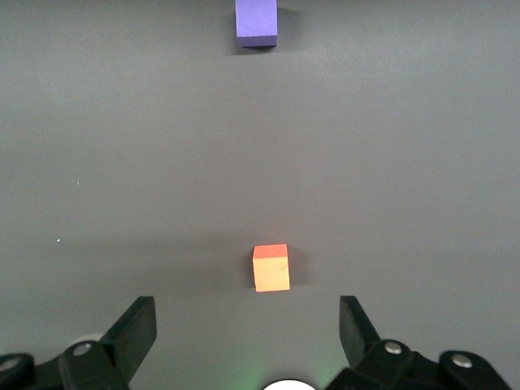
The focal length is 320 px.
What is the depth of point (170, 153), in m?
0.571
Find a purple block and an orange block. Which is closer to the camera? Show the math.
Purple block: pixel (257, 23), depth: about 46.9 cm
Orange block: pixel (270, 266), depth: about 54.9 cm
Depths: 46.9 < 54.9
Answer: purple block
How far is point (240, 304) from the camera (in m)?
0.627
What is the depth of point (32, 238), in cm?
61.5
